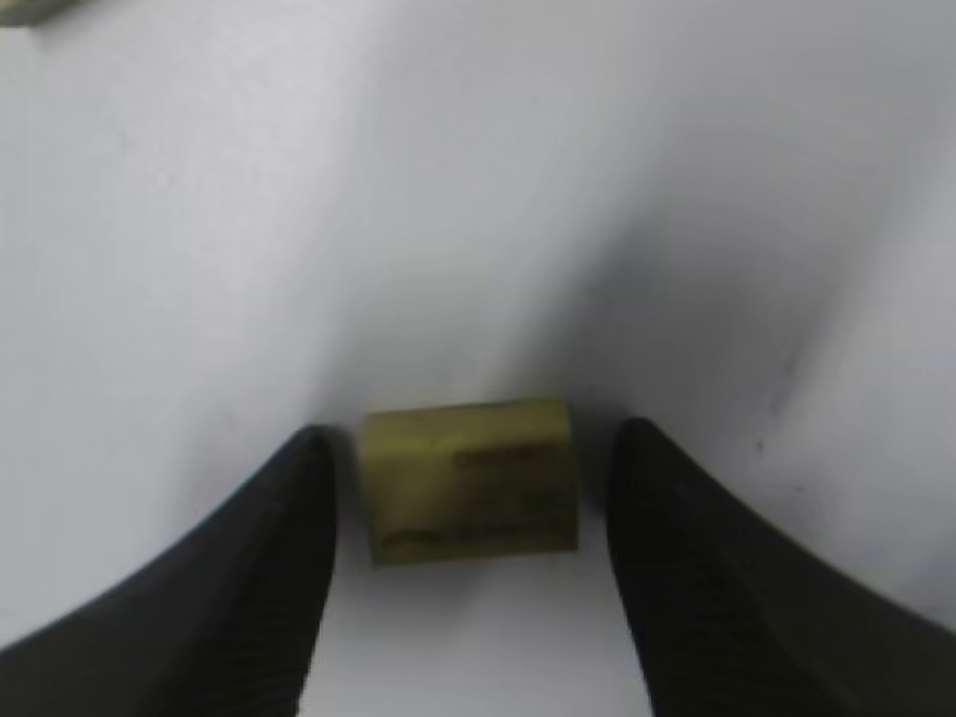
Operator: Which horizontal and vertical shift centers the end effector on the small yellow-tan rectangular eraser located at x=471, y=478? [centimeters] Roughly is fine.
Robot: 0 centimeters to the left, 1 centimeter up
